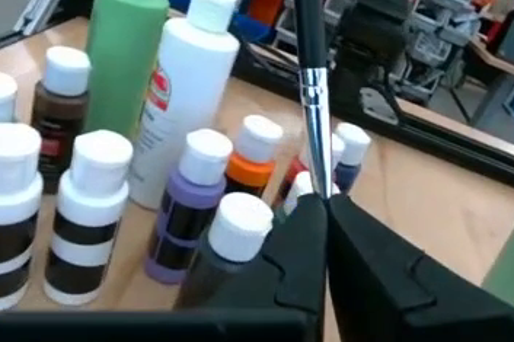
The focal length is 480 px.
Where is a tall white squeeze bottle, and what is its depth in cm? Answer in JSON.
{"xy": [197, 51], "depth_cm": 29.5}
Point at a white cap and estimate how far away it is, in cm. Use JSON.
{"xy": [242, 223], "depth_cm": 22.1}
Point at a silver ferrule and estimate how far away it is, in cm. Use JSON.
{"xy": [313, 77], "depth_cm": 10.4}
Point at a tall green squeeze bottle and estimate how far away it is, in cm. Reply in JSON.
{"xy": [130, 6], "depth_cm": 31.5}
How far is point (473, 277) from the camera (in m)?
0.42
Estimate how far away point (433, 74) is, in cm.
217.1
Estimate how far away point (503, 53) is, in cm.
204.1
